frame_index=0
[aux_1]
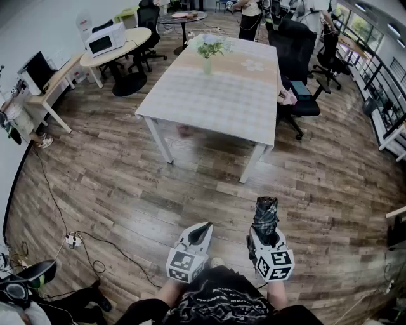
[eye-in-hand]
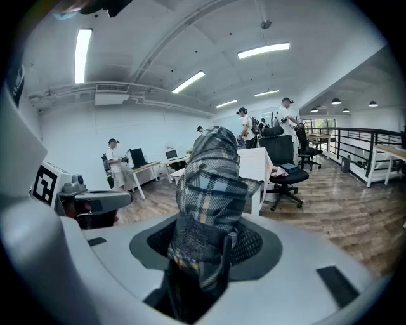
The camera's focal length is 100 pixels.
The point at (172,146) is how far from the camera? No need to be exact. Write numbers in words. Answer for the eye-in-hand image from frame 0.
fifteen feet
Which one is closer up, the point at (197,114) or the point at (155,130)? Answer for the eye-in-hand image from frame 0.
the point at (155,130)
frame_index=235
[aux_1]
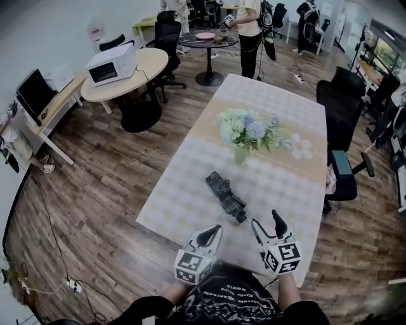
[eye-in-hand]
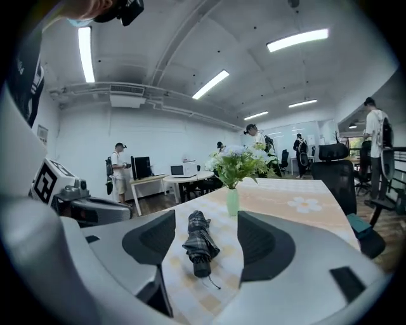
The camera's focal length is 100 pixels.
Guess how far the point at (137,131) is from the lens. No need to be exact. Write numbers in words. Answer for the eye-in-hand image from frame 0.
eleven feet
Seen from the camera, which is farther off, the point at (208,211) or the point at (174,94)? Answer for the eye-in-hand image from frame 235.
the point at (174,94)
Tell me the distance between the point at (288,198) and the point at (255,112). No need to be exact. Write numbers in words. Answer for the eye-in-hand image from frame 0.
twenty-one feet
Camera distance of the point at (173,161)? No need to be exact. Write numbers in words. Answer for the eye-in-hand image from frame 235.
twelve feet
